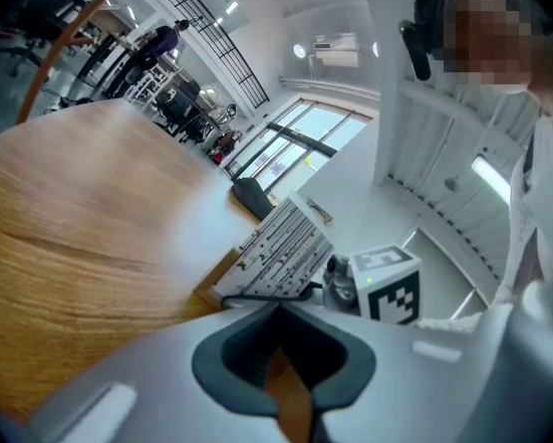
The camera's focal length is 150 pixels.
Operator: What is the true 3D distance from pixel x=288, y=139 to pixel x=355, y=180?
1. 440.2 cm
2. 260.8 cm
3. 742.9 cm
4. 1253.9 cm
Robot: 2
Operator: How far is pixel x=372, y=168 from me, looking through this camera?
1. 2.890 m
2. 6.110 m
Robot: 1
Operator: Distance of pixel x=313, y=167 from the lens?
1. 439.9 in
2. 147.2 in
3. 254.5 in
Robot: 2
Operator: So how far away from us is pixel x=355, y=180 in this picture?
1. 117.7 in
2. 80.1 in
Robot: 1
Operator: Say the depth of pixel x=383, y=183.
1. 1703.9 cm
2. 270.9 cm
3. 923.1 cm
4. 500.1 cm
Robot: 2
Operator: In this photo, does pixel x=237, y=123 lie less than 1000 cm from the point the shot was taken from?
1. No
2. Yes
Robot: 2
